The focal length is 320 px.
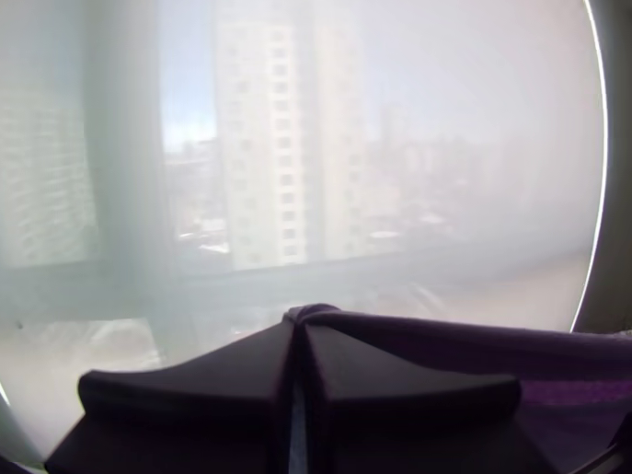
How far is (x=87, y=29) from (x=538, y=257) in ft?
3.773

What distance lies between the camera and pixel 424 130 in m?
0.557

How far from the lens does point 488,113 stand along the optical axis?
1.871 feet

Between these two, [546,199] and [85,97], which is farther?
[546,199]

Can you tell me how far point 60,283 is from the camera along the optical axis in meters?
0.480

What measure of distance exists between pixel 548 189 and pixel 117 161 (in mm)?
968

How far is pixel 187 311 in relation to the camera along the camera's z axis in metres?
0.566

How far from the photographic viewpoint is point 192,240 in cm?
53.1

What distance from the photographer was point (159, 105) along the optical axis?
1.467ft

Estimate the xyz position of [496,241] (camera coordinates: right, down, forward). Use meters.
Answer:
(0.431, 0.008, 0.671)

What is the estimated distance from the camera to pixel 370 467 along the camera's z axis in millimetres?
35

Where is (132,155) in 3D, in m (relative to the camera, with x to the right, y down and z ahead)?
(-0.307, -0.141, 0.460)

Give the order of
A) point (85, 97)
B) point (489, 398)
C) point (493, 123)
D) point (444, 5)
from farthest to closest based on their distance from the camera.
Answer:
1. point (493, 123)
2. point (444, 5)
3. point (85, 97)
4. point (489, 398)

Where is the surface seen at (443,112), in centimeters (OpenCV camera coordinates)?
(25.2, -24.3, 55.2)

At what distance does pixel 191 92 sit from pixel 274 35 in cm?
16.8

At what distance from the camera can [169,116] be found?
458mm

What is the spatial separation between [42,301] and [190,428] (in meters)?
0.715

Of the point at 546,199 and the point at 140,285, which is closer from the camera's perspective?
the point at 140,285

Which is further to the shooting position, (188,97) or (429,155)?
(429,155)

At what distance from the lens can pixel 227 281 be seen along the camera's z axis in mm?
569

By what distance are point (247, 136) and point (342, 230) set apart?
242 millimetres

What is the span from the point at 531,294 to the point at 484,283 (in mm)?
215

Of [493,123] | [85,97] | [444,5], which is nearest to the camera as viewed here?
[85,97]
